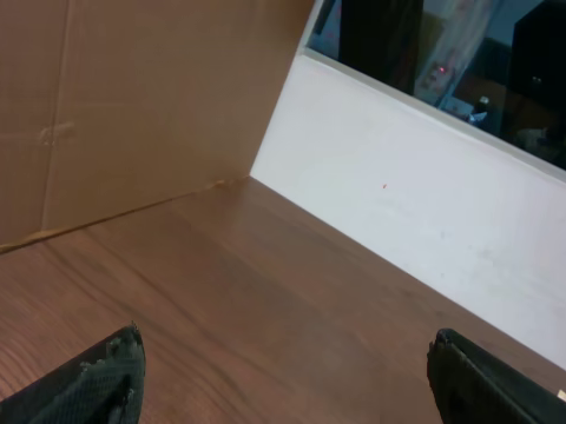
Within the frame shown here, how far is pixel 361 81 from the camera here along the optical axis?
919 mm

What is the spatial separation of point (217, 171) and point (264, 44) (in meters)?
0.318

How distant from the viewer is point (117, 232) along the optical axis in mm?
693

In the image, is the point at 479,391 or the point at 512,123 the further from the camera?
the point at 512,123

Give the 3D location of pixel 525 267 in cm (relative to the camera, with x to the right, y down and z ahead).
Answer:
(54.0, 12.5, 83.9)

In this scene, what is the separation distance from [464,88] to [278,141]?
47.1 centimetres

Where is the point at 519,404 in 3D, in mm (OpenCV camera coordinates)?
(38, 31, 60)

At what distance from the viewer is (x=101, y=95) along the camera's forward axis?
566 millimetres

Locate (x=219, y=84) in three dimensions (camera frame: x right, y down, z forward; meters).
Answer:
(-0.129, -0.263, 0.788)

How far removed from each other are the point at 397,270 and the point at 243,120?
0.538 m

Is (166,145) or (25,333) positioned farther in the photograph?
(166,145)

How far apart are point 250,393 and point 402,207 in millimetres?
603

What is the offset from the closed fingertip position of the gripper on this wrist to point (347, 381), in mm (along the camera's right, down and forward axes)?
(99, 226, 489)

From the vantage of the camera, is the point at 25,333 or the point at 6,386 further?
the point at 25,333

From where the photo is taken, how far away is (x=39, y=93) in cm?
48.8

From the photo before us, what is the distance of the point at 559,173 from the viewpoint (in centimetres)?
77.8

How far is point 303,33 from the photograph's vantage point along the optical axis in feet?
3.139

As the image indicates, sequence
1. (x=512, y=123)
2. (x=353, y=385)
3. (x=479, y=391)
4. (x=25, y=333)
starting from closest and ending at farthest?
(x=479, y=391)
(x=25, y=333)
(x=353, y=385)
(x=512, y=123)

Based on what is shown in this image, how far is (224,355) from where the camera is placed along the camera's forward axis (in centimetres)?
54.4

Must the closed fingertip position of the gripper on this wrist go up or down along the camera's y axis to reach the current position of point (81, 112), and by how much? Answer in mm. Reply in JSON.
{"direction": "up", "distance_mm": 178}

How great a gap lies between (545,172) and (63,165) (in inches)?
35.60

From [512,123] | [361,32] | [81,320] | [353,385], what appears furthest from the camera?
[361,32]

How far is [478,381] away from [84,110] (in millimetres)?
608

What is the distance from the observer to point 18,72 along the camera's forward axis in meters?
0.454

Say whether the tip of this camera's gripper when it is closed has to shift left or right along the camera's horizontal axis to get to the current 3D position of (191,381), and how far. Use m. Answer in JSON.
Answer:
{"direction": "left", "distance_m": 0.118}

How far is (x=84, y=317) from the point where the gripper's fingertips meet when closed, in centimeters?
50.9

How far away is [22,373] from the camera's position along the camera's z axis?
16.68 inches
